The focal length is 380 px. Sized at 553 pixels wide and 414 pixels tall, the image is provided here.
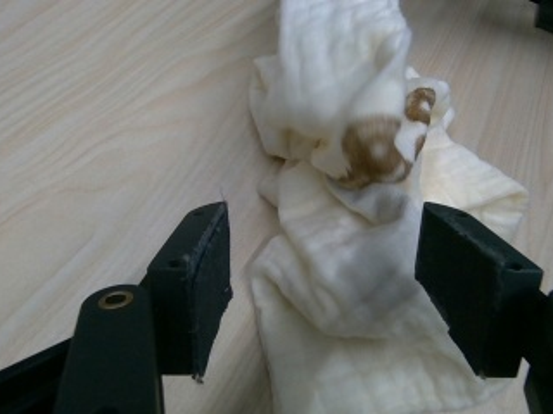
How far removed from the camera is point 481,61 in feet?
0.79

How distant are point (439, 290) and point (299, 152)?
78mm

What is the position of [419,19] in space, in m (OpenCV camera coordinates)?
(0.100, -0.131, 0.256)

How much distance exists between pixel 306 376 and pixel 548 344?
82 mm

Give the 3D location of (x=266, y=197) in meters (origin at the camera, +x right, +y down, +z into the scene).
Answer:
(-0.004, -0.004, 0.162)

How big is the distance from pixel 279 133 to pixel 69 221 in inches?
3.47

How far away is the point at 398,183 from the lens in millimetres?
106

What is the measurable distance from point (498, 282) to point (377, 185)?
0.05 metres

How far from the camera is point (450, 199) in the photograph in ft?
0.51

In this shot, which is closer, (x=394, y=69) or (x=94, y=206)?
(x=394, y=69)

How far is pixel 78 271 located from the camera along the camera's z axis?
0.448 feet

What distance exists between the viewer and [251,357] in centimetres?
12.9

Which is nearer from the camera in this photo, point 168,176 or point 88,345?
point 88,345

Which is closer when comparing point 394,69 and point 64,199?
point 394,69

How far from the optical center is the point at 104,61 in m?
0.19

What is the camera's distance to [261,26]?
22.8 centimetres

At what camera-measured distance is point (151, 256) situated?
0.14m

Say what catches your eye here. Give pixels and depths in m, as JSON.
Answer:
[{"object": "cloth", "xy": [358, 285], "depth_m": 0.102}]
